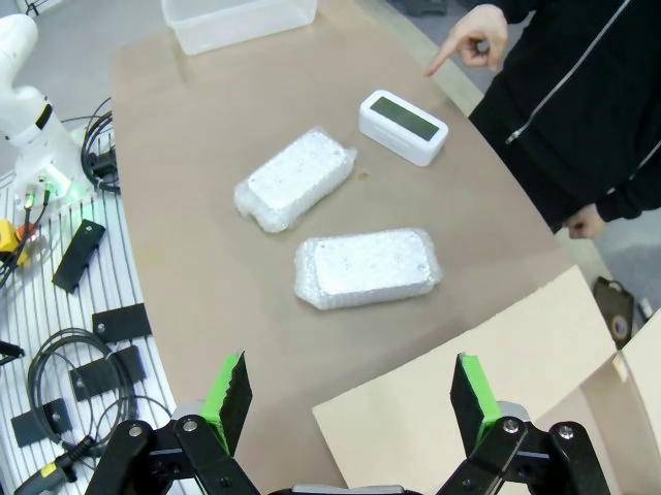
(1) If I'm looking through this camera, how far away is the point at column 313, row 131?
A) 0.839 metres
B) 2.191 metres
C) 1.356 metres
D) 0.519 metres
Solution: D)
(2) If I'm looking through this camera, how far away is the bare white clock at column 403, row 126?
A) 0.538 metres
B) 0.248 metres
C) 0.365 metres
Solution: A)
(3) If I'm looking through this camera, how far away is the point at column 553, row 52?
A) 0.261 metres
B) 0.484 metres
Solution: B)
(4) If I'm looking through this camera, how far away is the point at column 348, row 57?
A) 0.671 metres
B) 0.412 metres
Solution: A)
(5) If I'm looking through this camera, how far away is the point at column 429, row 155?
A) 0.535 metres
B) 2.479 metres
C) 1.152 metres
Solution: A)
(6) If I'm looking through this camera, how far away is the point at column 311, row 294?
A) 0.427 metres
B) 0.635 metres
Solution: A)
